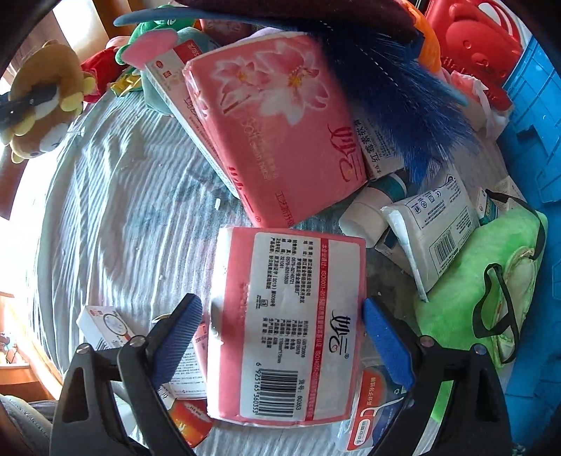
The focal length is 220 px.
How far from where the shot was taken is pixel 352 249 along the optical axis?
11.5 cm

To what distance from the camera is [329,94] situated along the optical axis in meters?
0.101

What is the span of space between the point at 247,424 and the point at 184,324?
0.218ft

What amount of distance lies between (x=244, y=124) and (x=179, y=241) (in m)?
0.114

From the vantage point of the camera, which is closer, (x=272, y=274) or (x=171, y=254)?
(x=272, y=274)

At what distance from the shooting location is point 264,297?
104mm

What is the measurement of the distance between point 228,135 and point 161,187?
0.120 metres

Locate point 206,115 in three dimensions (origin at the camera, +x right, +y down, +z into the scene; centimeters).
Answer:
(-3.6, -6.0, 9.0)

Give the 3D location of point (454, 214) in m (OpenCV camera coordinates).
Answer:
(0.139, -0.020, 0.130)

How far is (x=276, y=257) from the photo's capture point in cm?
10.9

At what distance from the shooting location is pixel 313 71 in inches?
3.62

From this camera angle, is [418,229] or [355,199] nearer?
[418,229]

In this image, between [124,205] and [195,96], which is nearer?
[195,96]

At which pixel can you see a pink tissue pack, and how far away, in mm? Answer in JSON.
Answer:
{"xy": [287, 323], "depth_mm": 100}

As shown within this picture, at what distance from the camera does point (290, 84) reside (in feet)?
0.301

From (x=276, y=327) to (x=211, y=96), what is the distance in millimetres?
116

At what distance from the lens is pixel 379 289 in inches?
6.18

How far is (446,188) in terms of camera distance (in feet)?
0.424
